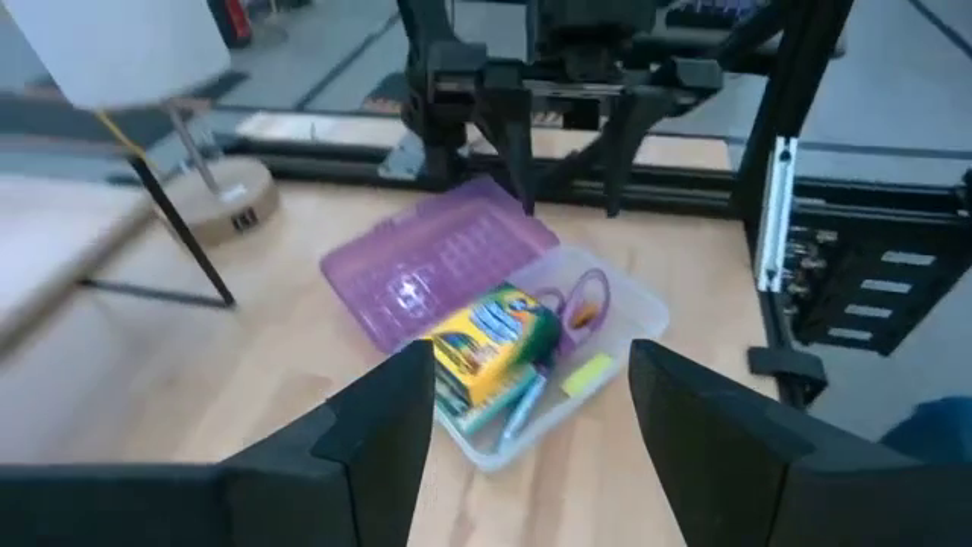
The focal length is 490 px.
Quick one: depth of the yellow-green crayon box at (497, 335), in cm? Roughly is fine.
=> 40
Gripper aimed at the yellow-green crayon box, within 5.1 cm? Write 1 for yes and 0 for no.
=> 0
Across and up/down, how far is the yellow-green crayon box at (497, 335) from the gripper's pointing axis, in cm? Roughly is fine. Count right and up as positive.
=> -1, -13
